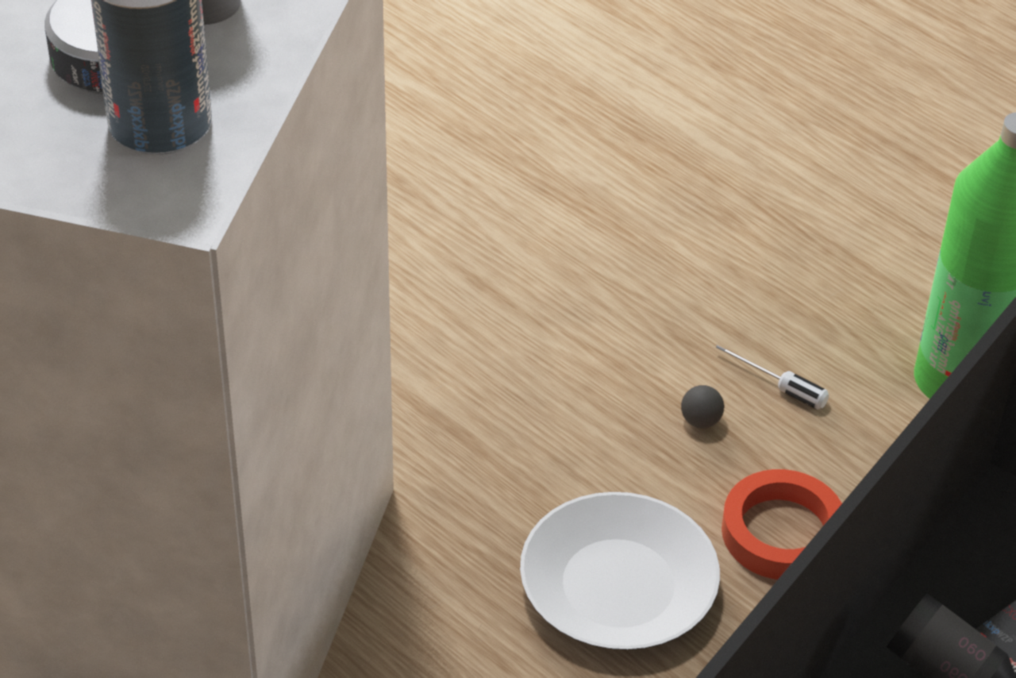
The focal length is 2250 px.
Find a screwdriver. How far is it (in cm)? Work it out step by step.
Location: (793, 385)
Edge pixels: (715, 346), (826, 401)
Apparent size = sqrt((826 - 715)**2 + (401 - 346)**2) = 124 px
Real size ~ 12.1 cm
Distance from the camera = focal length * real size / apparent size = 2250 * 12.1 / 124 = 219.6 cm
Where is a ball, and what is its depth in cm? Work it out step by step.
Location: (702, 406)
Edge pixels: (681, 406), (724, 406)
Apparent size = 724 - 681 = 43 px
Real size ~ 3.9 cm
Distance from the camera = focal length * real size / apparent size = 2250 * 3.9 / 43 = 204.1 cm
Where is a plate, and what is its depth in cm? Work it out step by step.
Location: (620, 570)
Edge pixels: (521, 570), (718, 570)
Apparent size = 718 - 521 = 197 px
Real size ~ 16.9 cm
Distance from the camera = focal length * real size / apparent size = 2250 * 16.9 / 197 = 193.0 cm
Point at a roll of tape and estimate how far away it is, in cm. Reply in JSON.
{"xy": [767, 491], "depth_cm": 199.7}
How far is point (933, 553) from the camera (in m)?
1.965
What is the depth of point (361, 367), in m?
1.790
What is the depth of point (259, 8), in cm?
152.2
